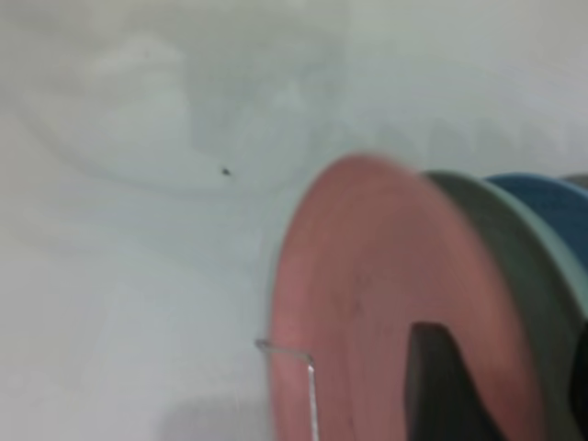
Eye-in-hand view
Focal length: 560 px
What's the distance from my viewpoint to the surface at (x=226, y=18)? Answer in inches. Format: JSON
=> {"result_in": 15.8}
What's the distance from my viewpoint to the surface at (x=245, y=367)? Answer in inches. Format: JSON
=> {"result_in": 13.0}
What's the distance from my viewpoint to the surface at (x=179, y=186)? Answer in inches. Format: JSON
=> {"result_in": 14.0}
